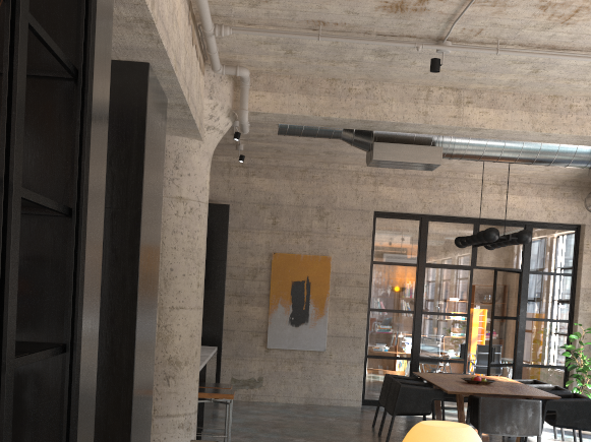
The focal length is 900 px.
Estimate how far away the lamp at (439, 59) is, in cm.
663.4
